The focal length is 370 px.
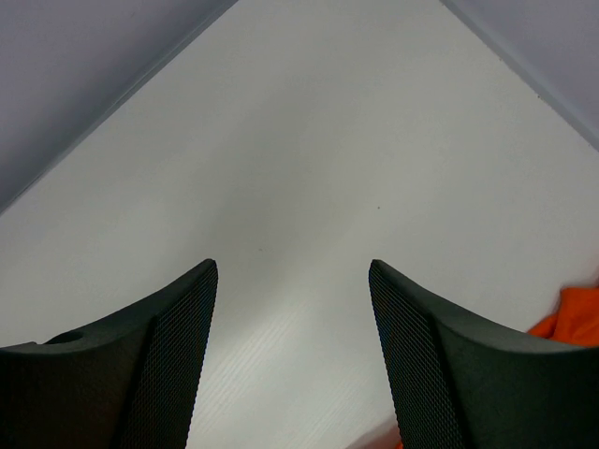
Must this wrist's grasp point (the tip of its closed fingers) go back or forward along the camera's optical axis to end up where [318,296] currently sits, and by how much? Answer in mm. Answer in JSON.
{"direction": "forward", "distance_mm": 279}

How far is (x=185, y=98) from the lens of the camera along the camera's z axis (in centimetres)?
43.6

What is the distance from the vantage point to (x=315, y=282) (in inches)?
16.93

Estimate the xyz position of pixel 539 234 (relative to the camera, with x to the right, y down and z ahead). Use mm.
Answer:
(310, 10, 472)

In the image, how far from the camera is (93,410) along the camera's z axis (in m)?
0.062

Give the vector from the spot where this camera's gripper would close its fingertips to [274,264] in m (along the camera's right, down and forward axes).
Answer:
(-0.026, 0.025, 0.277)

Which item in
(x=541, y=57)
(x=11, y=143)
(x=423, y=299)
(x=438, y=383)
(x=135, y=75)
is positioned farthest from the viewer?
(x=541, y=57)

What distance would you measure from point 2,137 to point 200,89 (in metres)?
0.209

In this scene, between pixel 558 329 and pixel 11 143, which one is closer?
pixel 11 143

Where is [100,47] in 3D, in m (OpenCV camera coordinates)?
(-0.209, -0.187, 0.380)

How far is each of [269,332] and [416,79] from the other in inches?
14.49

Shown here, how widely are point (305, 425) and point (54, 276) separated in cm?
32.2

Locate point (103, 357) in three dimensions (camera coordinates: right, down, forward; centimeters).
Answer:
(-3.5, 2.3, 6.4)

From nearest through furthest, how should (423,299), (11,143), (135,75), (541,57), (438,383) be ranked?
(438,383) → (423,299) → (11,143) → (135,75) → (541,57)

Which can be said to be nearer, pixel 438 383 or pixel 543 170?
pixel 438 383

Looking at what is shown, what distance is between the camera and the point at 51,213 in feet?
1.328

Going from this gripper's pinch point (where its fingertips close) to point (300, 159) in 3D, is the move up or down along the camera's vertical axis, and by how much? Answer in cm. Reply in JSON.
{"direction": "up", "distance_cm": 9.9}

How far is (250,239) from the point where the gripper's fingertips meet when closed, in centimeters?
28.2

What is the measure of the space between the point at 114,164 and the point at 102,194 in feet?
0.121

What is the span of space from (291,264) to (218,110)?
20.3 centimetres

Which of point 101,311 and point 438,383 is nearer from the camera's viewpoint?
point 438,383

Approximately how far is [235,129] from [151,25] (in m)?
0.147

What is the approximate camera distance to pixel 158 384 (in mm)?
89

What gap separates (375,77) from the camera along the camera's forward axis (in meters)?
0.469

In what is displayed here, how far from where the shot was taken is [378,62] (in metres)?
0.472

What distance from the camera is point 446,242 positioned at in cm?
45.5

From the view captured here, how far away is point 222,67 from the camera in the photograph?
446 millimetres
